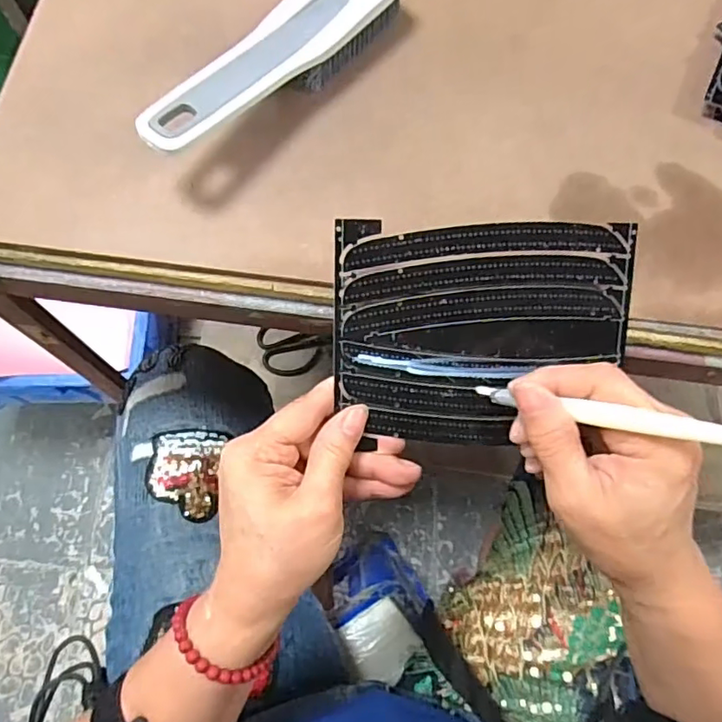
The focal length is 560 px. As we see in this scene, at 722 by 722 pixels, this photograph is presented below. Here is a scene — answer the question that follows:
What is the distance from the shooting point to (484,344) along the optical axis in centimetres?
33.6

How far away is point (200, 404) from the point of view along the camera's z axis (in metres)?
0.49

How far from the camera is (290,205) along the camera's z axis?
1.042ft

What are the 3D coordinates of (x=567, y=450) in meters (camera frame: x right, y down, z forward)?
(0.091, 0.039, 0.251)

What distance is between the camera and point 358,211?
0.32m

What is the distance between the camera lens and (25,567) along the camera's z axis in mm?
969

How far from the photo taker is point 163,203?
0.31 meters

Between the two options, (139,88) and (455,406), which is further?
(139,88)

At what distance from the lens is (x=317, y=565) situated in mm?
262

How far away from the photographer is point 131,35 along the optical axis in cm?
34.4

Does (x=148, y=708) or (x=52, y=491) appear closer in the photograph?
(x=148, y=708)

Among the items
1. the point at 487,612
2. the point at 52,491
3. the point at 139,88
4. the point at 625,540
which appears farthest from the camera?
the point at 52,491

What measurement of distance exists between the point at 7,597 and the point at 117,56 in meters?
0.97

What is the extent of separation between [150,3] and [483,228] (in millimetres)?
267

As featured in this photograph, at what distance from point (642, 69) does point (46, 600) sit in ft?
3.62

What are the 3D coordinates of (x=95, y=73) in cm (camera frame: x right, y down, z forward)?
(-15.9, -17.3, 32.9)

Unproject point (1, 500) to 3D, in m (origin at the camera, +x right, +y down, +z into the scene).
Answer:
(-0.647, 0.250, 0.999)

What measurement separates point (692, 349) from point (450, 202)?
0.520ft

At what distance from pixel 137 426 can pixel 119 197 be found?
236 millimetres

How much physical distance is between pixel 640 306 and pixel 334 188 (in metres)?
0.18

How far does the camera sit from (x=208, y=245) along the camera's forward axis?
0.30m

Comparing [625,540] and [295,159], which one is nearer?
[625,540]

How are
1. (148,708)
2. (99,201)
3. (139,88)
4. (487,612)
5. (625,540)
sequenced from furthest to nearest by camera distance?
(487,612), (139,88), (99,201), (148,708), (625,540)
